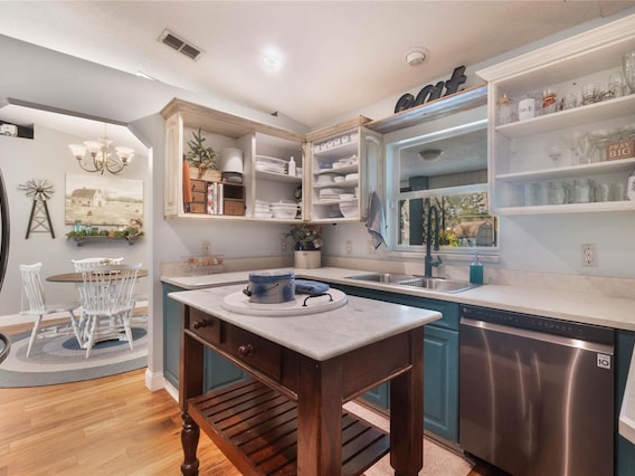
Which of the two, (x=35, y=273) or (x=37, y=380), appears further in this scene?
(x=35, y=273)

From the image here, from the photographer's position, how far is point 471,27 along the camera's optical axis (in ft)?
6.52

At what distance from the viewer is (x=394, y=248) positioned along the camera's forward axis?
298cm

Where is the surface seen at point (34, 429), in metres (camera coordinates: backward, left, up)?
(-2.18, 1.86, -1.26)

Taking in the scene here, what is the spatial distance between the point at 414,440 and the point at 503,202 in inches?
60.4

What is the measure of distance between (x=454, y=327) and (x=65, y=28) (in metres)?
3.21

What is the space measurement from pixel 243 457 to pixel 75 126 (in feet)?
17.9

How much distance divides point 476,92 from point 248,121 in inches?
74.2

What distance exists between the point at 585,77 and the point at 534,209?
869mm

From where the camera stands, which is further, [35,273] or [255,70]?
[35,273]

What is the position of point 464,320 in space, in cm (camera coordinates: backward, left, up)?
(-172, -82, -46)

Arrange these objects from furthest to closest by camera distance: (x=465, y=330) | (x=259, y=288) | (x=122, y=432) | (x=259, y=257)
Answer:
(x=259, y=257), (x=122, y=432), (x=465, y=330), (x=259, y=288)

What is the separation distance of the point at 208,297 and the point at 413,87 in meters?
2.44

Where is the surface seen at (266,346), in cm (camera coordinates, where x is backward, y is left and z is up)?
(-110, 17, -38)

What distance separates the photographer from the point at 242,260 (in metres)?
3.24

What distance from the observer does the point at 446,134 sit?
2.61m

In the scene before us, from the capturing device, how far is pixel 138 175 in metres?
5.69

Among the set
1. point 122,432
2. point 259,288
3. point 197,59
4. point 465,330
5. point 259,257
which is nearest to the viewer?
point 259,288

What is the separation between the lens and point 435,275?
8.37ft

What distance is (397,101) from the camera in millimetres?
2890

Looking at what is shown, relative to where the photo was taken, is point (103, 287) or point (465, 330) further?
point (103, 287)

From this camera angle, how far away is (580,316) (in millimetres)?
1338

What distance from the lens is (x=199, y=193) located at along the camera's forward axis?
278cm
